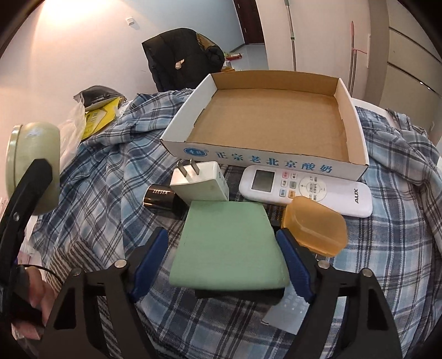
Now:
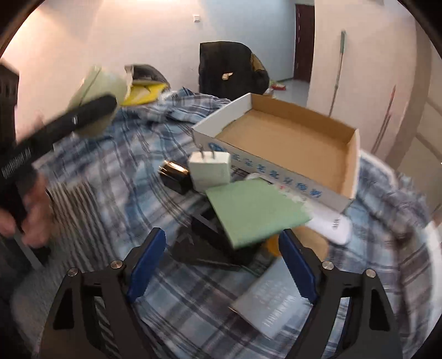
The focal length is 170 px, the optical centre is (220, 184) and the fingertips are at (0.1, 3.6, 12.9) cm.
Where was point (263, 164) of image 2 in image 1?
[255, 154]
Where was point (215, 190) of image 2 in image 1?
[214, 211]
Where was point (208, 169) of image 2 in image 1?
[196, 188]
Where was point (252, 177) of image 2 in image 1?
[249, 172]
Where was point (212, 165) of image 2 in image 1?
[198, 184]
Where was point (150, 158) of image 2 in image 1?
[129, 189]
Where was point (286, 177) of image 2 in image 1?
[287, 162]
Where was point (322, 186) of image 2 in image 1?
[331, 160]
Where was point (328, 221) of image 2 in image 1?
[348, 195]
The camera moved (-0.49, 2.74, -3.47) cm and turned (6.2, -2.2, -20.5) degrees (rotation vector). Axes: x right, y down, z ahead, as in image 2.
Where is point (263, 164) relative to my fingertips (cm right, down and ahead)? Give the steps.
In image 1: (255, 154)
Lens distortion: small
Corrected for the turn = (255, 154) rotated by (-6.2, 2.2, 20.5) degrees = (266, 187)
Disparity in y = 187 - 164 = 23 px
Pixels from centre = 187 - 184 = 3 px
Depth = (focal length · move down - pixels from centre · move ahead) / disparity = (170 · 2.74 - 3 · (-3.47)) / 23 = (465.8 - (-10.41)) / 23 = 476.21 / 23 = 20.7 cm
Right of the camera = (x - centre x) · depth / focal length = (263 - 220) · 20.7 / 170 = 5.2 cm
Down from the camera = (y - centre y) · depth / focal length = (164 - 184) · 20.7 / 170 = -2.4 cm
Offset = (right, down, depth) - fingertips = (5.2, -2.4, 20.7) - (0.1, 3.6, 12.9) = (5.1, -6.0, 7.8) cm
Between the fingers? no
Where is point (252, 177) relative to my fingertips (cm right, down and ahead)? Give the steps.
In image 1: (249, 172)
Lens distortion: small
Corrected for the turn = (249, 172) rotated by (-6.2, 2.2, 20.5) degrees = (255, 202)
Disparity in y = 202 - 177 = 25 px
Pixels from centre = 202 - 184 = 18 px
Depth = (focal length · move down - pixels from centre · move ahead) / disparity = (170 · 2.74 - 18 · (-3.47)) / 25 = (465.8 - (-62.46)) / 25 = 528.26 / 25 = 21.1 cm
Right of the camera = (x - centre x) · depth / focal length = (252 - 220) · 21.1 / 170 = 4.0 cm
Down from the camera = (y - centre y) · depth / focal length = (177 - 184) · 21.1 / 170 = -0.9 cm
Offset = (right, down, depth) - fingertips = (4.0, -0.9, 21.1) - (0.1, 3.6, 12.9) = (3.9, -4.5, 8.2) cm
Between the fingers? no
